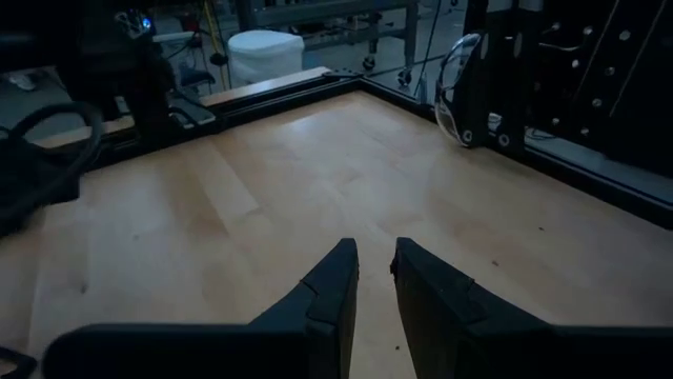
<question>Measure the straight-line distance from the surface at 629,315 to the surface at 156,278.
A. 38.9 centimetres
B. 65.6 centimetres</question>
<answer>A</answer>
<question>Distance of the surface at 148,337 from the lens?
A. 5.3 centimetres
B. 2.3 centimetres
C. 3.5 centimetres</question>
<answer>C</answer>
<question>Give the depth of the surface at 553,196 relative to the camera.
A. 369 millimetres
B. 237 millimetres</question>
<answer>A</answer>
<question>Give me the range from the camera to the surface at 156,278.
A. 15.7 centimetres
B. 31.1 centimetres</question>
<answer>B</answer>
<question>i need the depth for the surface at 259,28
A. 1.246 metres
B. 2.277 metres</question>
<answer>B</answer>
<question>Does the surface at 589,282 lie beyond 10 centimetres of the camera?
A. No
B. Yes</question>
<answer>B</answer>
